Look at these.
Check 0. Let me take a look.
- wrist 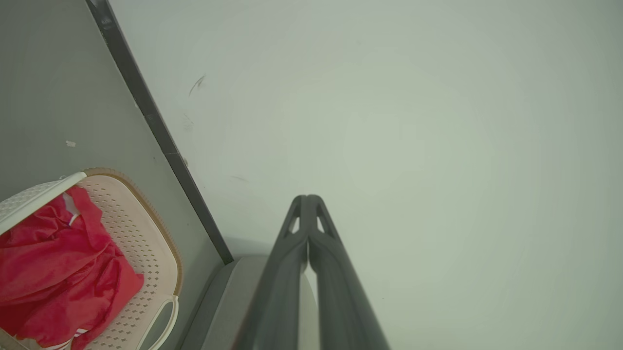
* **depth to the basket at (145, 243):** 0.435 meters
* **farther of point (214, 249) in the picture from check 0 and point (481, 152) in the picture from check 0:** Point (214, 249) in the picture from check 0
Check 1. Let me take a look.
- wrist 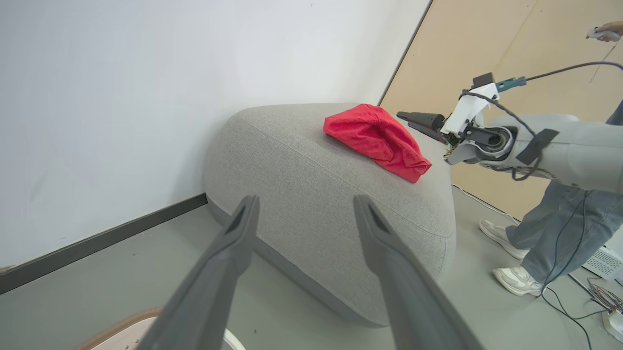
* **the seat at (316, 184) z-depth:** 0.438 meters
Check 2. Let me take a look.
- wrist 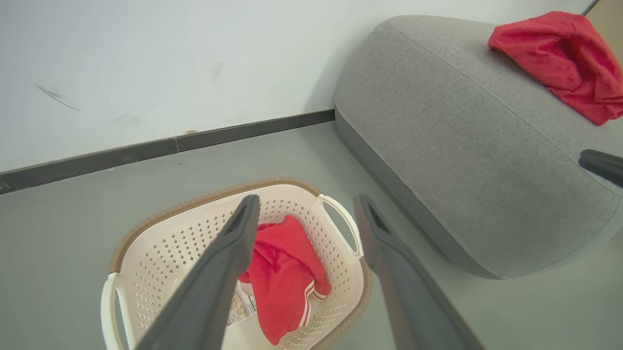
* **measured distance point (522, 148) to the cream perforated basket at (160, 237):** 0.516 meters
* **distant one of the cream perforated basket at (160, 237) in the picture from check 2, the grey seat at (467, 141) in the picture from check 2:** The grey seat
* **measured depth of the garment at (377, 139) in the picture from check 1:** 0.452 meters
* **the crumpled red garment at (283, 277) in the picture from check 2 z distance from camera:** 0.342 meters
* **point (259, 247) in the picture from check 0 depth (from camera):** 0.823 meters
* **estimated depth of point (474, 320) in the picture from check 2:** 0.464 meters
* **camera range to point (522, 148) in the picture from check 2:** 0.330 meters
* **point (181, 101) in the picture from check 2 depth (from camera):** 0.468 meters
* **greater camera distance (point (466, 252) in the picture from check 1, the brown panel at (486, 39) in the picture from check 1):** The brown panel at (486, 39) in the picture from check 1
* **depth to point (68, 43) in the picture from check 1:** 0.282 meters
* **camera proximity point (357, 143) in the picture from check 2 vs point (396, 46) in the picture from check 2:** Point (396, 46) in the picture from check 2
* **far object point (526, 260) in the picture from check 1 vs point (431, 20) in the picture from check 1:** Point (431, 20) in the picture from check 1
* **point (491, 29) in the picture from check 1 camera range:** 1.366 meters
